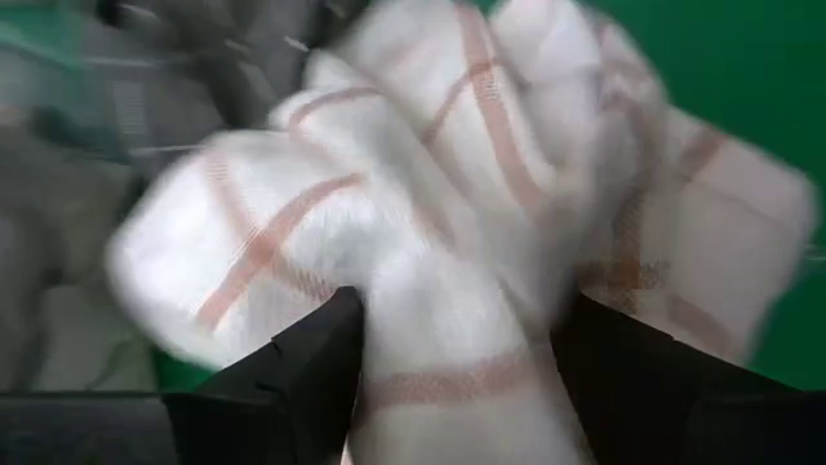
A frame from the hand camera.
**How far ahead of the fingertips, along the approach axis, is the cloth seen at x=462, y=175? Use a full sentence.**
Along the gripper's pointing direction, the cloth seen at x=462, y=175 lies ahead of the fingertips by 1.4 centimetres.

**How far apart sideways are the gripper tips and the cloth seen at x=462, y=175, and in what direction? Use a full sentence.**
The lateral shift required before the jaws line up with the cloth seen at x=462, y=175 is 0.2 centimetres to the right.

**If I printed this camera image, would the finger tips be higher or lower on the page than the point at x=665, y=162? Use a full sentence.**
In the camera image, the finger tips appear lower than the point at x=665, y=162.

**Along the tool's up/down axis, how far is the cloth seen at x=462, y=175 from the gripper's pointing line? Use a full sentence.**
To line the gripper up with the cloth seen at x=462, y=175 in its own frame, it must move 3.3 centimetres up.

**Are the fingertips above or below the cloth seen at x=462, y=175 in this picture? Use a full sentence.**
The fingertips appear below the cloth seen at x=462, y=175 in the picture.

